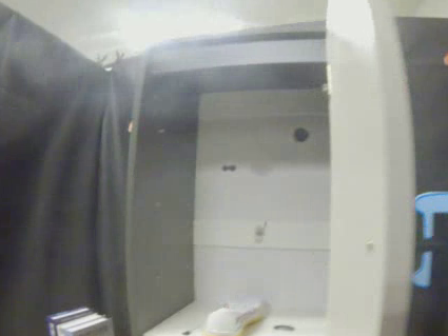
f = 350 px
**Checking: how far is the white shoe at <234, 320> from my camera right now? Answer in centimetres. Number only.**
50.0

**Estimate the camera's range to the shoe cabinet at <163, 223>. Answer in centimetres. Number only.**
66.0

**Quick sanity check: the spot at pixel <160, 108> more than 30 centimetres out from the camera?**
yes

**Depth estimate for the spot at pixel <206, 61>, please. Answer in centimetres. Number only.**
58.3

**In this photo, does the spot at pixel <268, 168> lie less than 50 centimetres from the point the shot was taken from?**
no

